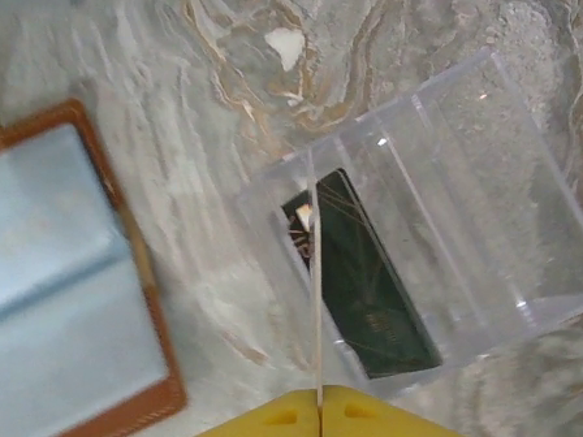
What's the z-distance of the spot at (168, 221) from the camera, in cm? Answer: 24.6 centimeters from the camera.
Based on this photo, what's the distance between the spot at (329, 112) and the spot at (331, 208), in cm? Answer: That's roughly 6.7 centimeters.
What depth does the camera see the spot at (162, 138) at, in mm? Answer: Roughly 249 millimeters from the viewpoint.
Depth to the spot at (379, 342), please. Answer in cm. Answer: Roughly 20.4 centimeters from the viewpoint.
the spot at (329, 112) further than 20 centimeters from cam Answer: Yes.
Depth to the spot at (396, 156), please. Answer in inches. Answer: That's 9.7 inches.
